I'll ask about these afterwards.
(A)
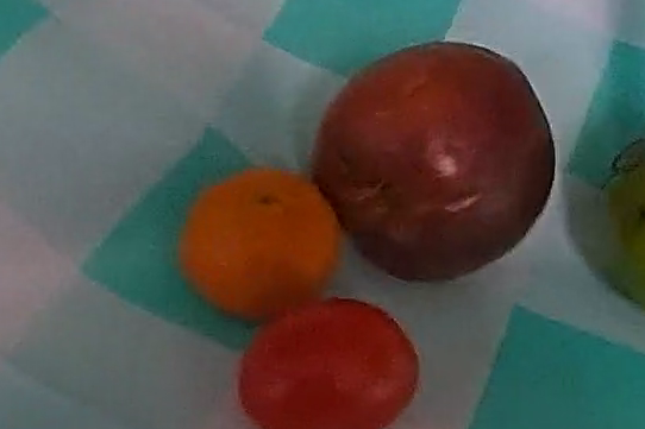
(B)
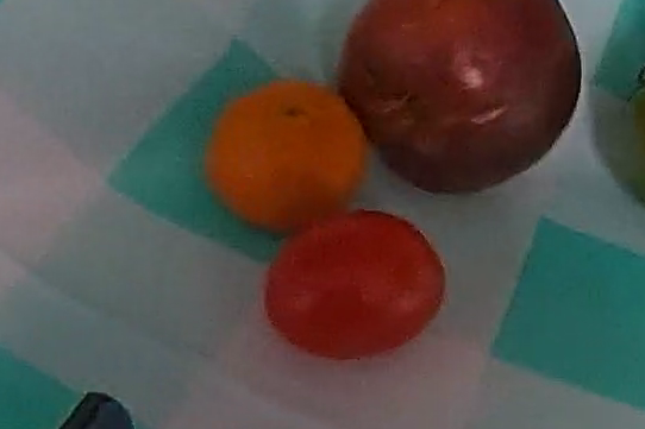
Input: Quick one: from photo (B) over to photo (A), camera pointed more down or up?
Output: up
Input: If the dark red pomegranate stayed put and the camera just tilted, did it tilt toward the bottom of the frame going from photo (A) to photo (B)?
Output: yes
